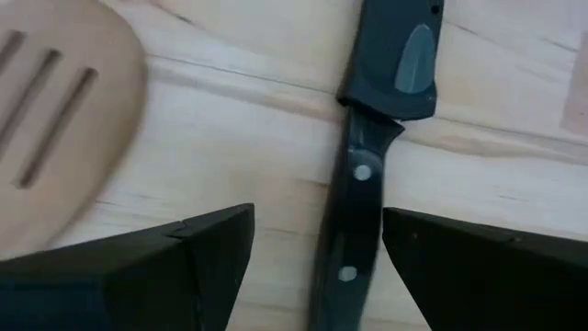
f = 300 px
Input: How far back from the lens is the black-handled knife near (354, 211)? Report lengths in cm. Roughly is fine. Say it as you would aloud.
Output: Ten centimetres.
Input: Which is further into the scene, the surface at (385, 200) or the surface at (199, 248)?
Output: The surface at (385, 200).
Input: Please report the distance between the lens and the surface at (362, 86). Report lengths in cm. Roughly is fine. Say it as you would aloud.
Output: Ten centimetres.
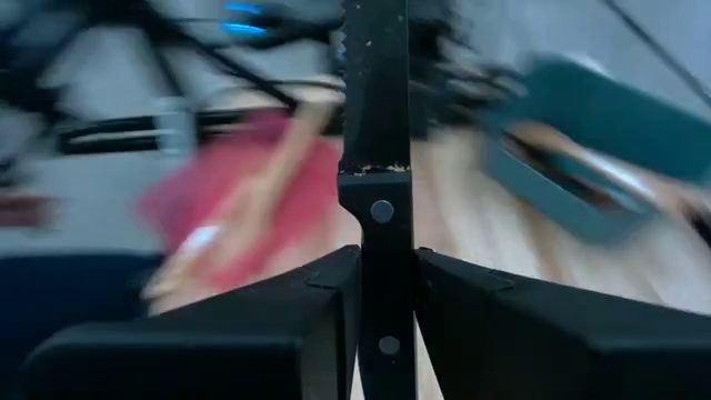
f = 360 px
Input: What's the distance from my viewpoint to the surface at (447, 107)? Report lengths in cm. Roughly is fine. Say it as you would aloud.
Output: Thirty-seven centimetres.
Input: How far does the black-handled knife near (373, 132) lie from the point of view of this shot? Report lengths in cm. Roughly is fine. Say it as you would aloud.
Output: Ten centimetres.
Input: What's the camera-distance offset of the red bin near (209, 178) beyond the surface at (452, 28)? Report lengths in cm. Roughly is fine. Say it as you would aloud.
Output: Nineteen centimetres.
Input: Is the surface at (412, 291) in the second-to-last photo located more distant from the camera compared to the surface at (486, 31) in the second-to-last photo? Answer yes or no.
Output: No.
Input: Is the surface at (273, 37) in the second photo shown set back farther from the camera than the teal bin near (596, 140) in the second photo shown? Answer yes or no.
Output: Yes.
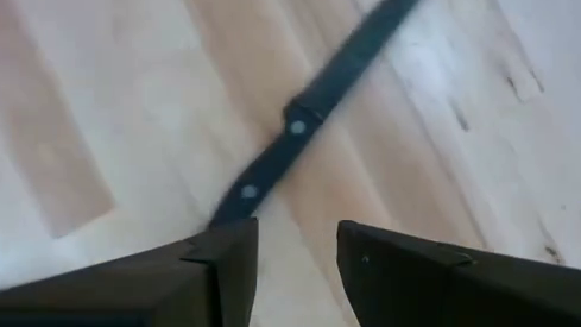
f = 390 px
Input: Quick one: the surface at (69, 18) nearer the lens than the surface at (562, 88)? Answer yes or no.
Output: No.
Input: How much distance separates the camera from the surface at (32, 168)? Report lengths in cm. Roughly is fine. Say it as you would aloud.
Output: Twenty-two centimetres.
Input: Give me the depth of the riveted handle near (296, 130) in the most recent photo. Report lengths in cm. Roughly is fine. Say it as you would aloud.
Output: Nineteen centimetres.
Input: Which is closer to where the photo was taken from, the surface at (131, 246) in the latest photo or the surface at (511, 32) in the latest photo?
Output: The surface at (511, 32) in the latest photo.
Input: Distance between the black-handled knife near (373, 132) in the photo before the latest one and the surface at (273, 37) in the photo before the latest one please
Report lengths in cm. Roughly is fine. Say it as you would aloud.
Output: Seventy-four centimetres.
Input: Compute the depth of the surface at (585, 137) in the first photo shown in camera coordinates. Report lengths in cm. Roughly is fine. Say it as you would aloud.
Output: Twelve centimetres.
